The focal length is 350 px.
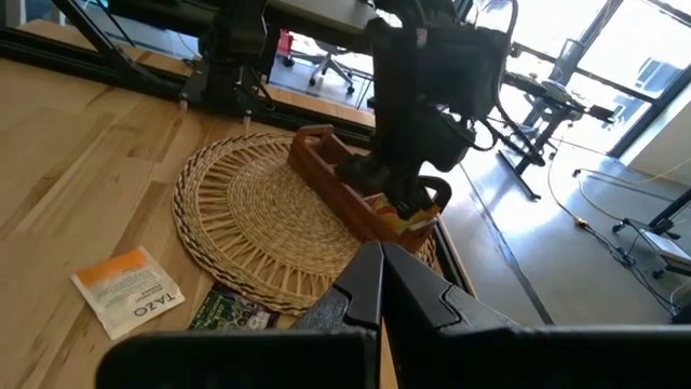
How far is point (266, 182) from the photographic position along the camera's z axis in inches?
20.29

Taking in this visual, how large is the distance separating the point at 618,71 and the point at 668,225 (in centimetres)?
201.9

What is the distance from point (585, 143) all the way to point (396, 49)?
4923 mm

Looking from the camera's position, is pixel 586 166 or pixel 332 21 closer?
pixel 332 21

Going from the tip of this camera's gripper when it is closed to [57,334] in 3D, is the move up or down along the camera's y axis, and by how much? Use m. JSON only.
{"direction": "down", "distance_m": 0.093}

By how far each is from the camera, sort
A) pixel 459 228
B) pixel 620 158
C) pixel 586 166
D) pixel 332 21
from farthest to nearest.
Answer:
pixel 620 158 > pixel 586 166 > pixel 459 228 > pixel 332 21

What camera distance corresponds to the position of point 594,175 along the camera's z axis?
3.87 m

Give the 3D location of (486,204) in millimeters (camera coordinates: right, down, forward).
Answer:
(993, 56, 2576)

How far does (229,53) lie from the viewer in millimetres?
553

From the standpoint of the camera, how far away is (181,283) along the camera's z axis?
1.154ft

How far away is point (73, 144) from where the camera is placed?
1.459 ft

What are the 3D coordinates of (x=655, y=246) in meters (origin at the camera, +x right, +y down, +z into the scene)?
(2.293, 0.375, 2.609)

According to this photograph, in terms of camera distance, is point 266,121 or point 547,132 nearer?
point 266,121

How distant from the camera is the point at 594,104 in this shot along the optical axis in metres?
2.53

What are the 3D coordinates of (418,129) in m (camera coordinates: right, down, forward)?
(0.069, -0.070, 0.361)

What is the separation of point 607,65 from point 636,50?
294mm

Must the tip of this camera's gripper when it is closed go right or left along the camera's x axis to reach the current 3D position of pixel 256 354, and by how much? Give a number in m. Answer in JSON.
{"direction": "left", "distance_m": 0.020}

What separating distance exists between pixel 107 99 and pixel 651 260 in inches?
137.91

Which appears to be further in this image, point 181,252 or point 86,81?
point 86,81

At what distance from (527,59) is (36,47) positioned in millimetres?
4018

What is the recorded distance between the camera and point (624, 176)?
13.699 ft

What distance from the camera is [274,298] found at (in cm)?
36.9

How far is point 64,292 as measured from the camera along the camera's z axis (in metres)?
0.31

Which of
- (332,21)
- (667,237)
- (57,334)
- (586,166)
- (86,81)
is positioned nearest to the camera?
(57,334)

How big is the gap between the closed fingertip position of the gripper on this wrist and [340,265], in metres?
0.34

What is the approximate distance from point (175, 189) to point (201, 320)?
19.0 centimetres

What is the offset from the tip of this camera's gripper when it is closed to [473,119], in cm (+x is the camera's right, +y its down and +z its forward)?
(10.2, -9.0, 21.3)
